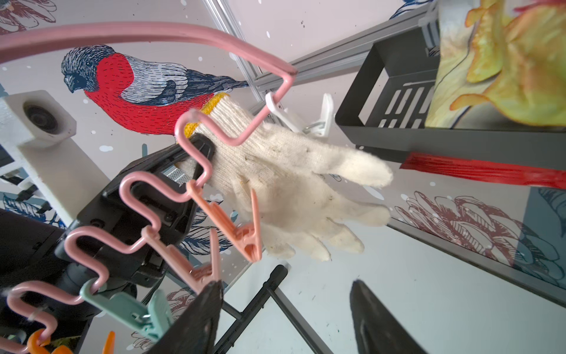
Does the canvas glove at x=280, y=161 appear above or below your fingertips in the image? above
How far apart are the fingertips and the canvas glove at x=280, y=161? 9.5 centimetres
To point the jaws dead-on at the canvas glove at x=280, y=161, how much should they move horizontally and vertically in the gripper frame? left: 0.5 centimetres, up: 2.3 centimetres
